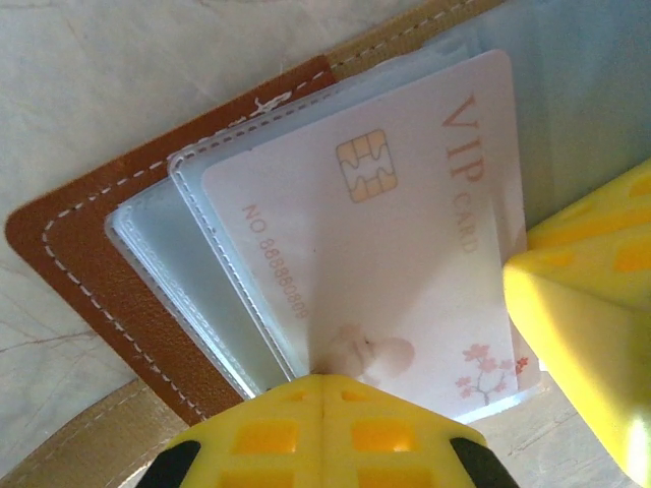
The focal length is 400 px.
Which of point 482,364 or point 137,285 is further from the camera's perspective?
point 482,364

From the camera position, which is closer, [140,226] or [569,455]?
[140,226]

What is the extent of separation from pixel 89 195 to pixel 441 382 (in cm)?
8.4

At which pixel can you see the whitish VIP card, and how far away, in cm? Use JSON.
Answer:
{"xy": [407, 234], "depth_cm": 7.5}

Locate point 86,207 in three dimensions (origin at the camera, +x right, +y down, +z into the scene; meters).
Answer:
(-0.039, -0.006, 0.067)

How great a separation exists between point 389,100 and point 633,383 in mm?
55

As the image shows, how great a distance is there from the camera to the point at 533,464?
0.479ft

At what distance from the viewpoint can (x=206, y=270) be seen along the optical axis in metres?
0.074

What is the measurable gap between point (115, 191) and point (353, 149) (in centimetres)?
4.0

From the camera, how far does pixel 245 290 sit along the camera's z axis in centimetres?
7.6

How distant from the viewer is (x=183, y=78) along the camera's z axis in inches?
2.52

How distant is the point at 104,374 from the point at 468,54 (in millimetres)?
94

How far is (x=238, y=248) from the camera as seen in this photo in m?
0.071

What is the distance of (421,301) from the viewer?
0.083 m

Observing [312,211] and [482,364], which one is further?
[482,364]

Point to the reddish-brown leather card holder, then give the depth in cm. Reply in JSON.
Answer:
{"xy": [81, 264], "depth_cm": 7.0}

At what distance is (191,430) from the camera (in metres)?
0.066

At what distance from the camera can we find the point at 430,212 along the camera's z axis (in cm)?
7.4

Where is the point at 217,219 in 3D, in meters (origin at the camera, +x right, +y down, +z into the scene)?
(-0.018, -0.005, 0.069)
